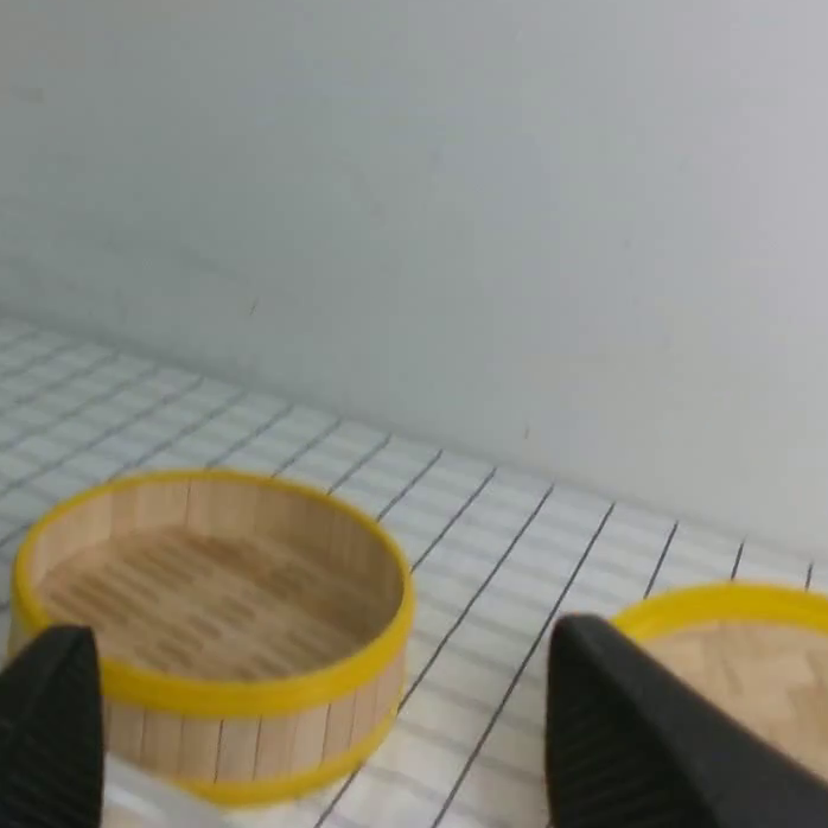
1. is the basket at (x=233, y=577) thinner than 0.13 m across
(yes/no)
No.
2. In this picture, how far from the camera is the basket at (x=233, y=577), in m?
Roughly 0.656 m.
